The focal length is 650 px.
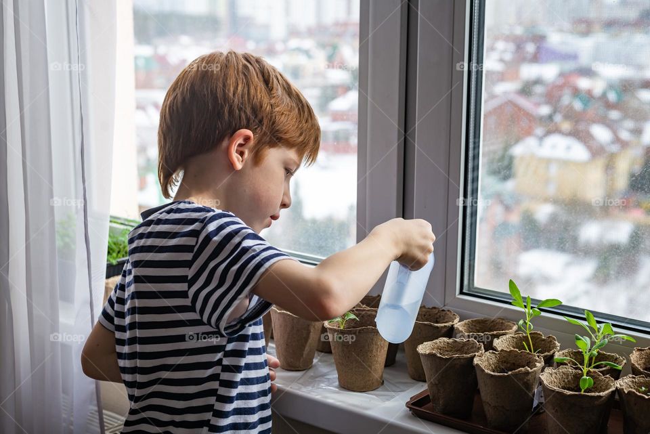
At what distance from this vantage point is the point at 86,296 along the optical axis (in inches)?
52.7

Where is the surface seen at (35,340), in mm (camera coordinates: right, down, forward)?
(-621, 265, 1389)

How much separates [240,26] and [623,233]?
0.94 meters

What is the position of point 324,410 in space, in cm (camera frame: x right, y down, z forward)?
(0, 32, 106)

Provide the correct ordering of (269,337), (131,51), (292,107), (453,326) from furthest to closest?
1. (131,51)
2. (269,337)
3. (453,326)
4. (292,107)

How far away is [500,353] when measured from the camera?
976 mm

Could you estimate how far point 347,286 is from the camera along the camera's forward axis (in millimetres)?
722

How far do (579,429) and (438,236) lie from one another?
453 millimetres

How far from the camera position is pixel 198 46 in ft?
5.30

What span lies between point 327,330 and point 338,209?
0.34 metres

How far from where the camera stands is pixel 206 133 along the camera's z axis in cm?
88

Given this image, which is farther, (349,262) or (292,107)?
(292,107)

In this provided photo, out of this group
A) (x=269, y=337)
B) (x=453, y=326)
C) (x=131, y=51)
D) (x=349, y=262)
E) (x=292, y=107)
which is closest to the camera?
(x=349, y=262)

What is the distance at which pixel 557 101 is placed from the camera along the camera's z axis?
1.08 metres

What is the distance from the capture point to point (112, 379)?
3.35 feet

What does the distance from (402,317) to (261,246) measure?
40 centimetres

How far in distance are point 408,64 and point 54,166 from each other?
2.45ft

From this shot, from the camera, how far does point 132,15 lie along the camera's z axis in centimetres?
176

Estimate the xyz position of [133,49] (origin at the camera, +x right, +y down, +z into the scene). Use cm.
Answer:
(-53, -46, 177)

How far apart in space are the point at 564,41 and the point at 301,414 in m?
0.76

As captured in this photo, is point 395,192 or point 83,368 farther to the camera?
point 395,192

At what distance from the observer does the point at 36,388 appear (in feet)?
4.58

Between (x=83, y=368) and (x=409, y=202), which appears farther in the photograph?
(x=409, y=202)
